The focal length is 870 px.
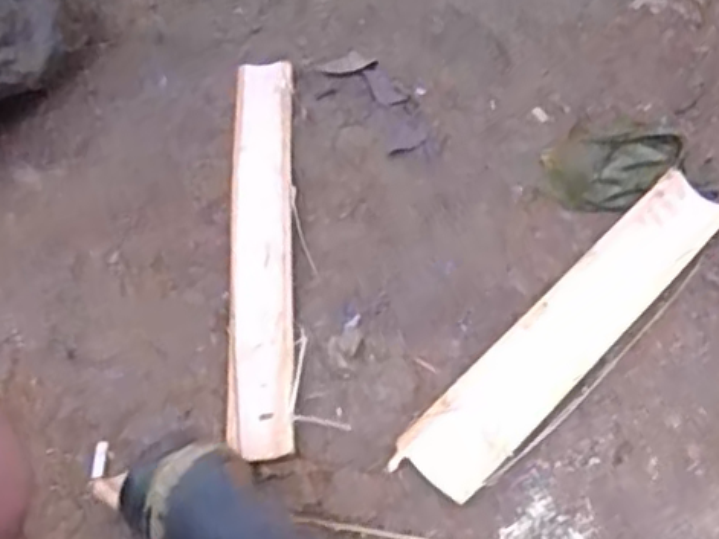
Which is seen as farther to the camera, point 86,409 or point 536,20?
point 536,20

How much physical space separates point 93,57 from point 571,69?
18.86 inches

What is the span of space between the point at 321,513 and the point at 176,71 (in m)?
0.47

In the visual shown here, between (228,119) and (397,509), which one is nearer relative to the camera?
(397,509)

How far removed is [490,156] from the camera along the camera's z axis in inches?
31.17

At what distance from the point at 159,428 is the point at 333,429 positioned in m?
0.14

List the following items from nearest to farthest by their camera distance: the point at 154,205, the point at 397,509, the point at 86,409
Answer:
1. the point at 397,509
2. the point at 86,409
3. the point at 154,205

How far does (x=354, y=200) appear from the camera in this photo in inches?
31.18

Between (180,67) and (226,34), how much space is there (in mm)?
58

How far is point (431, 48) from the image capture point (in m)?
0.87

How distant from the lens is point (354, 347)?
71.0cm

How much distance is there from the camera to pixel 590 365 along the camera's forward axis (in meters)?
0.66

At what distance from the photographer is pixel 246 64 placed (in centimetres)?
86.4

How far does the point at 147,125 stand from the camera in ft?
2.81

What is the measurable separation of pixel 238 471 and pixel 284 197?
0.28 meters

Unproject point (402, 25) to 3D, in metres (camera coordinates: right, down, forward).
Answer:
(0.044, -0.249, 0.883)

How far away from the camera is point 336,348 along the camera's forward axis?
2.324 feet

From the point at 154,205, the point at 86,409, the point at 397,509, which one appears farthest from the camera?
the point at 154,205

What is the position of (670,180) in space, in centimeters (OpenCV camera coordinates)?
(26.8, -7.6, 73.4)

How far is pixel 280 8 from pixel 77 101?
0.23 metres

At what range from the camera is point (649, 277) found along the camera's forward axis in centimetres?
69.7

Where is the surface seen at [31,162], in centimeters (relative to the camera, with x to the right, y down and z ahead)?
(-31.5, -10.3, 85.9)

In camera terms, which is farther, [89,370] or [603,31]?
[603,31]
